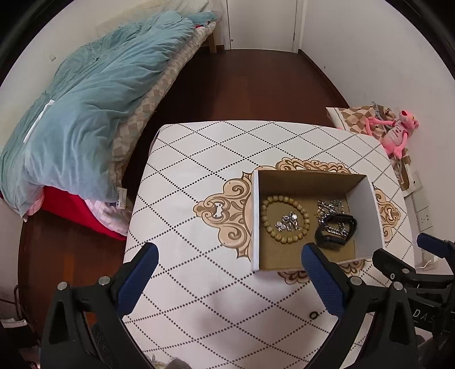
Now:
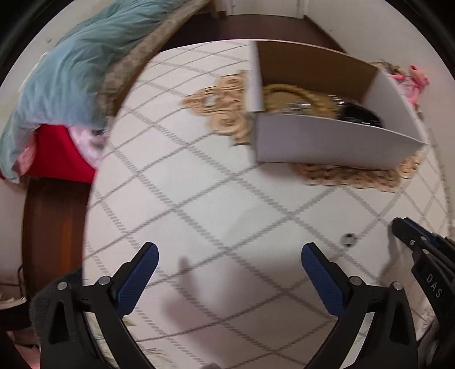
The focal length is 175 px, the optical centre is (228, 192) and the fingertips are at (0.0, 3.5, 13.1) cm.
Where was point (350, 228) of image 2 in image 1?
[315, 308]
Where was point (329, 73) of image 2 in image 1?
[319, 186]
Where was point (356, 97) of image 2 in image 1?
[341, 195]
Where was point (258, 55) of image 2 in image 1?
[261, 180]
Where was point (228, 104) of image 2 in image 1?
[233, 217]
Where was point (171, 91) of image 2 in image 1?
[183, 191]
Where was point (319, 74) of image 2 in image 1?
[311, 187]
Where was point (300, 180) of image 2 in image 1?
[283, 281]
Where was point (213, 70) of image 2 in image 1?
[219, 170]
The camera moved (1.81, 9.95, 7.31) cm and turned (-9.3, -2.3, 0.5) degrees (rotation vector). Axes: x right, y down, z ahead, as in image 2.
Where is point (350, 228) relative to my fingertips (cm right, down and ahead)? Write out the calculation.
In image 1: (315, 308)
Lens distortion: too large to triangulate
Depth by eye ≈ 13.6 cm
Right of the camera ≈ 11.7 cm
Down from the camera ≈ 3.4 cm
From the fingertips = (right, down, depth) - fingertips = (11.7, 3.4, 13.6) - (0.0, 3.5, 13.1) = (11.7, -0.1, 0.5) cm
Would closing now pinch that exact spot? no
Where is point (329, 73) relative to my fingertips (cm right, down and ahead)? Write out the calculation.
In image 1: (319, 186)
Lens distortion: too large to triangulate
Depth by eye ≈ 15.2 cm
Right of the camera ≈ 12.5 cm
Down from the camera ≈ -14.8 cm
From the fingertips = (right, down, depth) - fingertips = (12.5, -14.8, 15.2) - (0.0, 3.5, 13.1) = (12.5, -18.3, 2.1) cm
Would closing now pinch that exact spot? no
